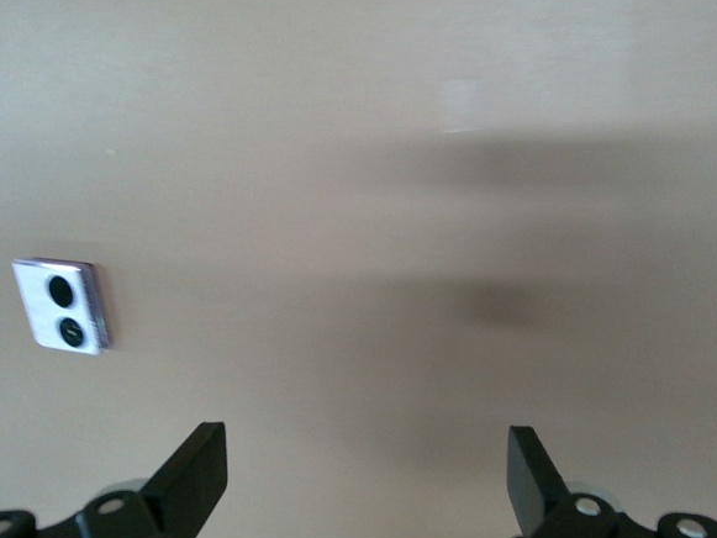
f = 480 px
measured fingertip distance to the lavender-white phone at pixel column 61, row 306:
39.3 cm.
